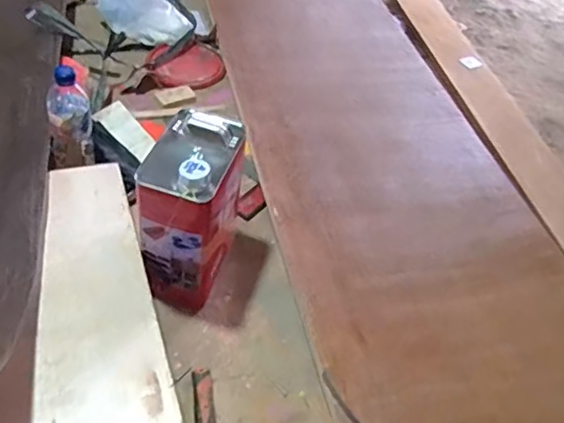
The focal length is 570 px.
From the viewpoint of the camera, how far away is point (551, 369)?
2.759ft

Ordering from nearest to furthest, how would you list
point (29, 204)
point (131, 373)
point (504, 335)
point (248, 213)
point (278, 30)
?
point (131, 373) < point (29, 204) < point (504, 335) < point (248, 213) < point (278, 30)

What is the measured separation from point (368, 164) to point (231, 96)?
34.5 centimetres

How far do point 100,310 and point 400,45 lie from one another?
106.8 centimetres

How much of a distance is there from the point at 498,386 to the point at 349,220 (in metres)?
0.349

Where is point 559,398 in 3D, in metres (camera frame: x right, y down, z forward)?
(0.382, 0.258, 0.803)

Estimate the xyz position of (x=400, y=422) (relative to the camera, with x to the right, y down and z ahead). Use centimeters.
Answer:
(15.5, 27.5, 74.7)

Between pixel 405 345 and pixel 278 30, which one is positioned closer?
pixel 405 345

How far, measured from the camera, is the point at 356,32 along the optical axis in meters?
1.513

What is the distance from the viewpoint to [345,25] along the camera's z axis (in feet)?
5.030

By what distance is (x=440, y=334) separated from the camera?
0.864 meters

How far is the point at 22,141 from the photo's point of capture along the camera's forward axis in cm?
87.0

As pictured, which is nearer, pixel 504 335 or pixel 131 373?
pixel 131 373

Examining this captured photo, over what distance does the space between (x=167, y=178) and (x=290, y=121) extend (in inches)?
19.94

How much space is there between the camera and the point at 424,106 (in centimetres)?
128.7

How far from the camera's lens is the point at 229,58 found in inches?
52.69

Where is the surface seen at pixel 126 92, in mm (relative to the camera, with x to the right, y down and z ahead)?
(-338, -260, 1213)

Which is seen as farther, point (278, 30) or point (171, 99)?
point (278, 30)

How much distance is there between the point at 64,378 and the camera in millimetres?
659

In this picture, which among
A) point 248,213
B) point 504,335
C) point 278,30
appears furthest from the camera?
point 278,30

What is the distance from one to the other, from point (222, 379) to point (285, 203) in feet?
1.133

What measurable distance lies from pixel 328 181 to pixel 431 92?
1.434ft

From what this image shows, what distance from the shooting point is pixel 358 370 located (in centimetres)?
78.8
